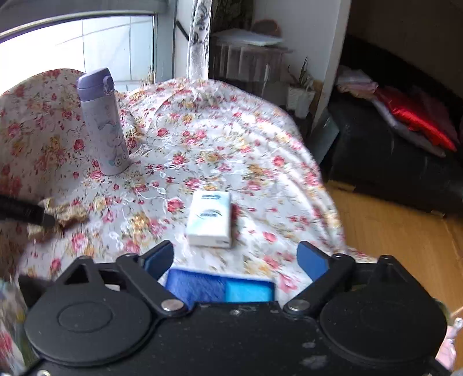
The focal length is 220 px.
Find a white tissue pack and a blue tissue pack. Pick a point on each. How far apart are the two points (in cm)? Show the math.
White tissue pack: pixel (209, 218), depth ~ 25.7 cm
Blue tissue pack: pixel (219, 289), depth ~ 16.1 cm
Gap in the image plane ~ 4.9 cm
Depth gap = 25.7 - 16.1 = 9.6 cm
Total distance = sqrt(gap in the image plane**2 + depth gap**2) = sqrt(4.9**2 + 9.6**2) = 10.8 cm
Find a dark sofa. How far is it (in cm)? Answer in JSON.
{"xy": [390, 162], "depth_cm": 78.0}
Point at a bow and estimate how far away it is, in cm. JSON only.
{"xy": [68, 214], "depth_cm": 24.2}
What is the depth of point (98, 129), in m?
0.28
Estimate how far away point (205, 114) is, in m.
0.47
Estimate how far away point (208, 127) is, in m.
0.45
